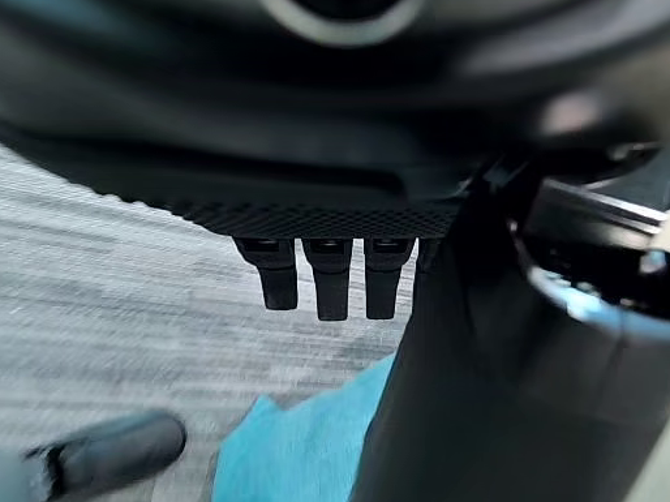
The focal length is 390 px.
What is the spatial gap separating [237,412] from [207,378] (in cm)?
6.6

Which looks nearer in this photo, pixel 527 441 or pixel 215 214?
pixel 527 441

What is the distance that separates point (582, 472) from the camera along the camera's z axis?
64 millimetres

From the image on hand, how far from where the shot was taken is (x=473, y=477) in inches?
2.84

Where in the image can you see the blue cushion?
(273, 487)

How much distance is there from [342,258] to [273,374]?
0.504 meters

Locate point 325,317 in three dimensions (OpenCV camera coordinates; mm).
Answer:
(-4, 30, 177)

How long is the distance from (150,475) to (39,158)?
1.728ft

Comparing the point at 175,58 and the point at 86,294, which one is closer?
the point at 175,58

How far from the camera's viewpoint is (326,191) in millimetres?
73

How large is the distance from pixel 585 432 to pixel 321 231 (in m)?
0.070

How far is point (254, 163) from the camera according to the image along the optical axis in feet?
0.221

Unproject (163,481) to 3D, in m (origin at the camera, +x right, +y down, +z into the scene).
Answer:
(-0.212, 0.287, 0.493)

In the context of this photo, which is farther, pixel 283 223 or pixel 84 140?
pixel 283 223

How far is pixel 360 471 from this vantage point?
0.103 m

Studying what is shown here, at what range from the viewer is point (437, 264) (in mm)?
77

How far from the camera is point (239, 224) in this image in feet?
0.334

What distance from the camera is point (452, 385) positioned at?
72 mm
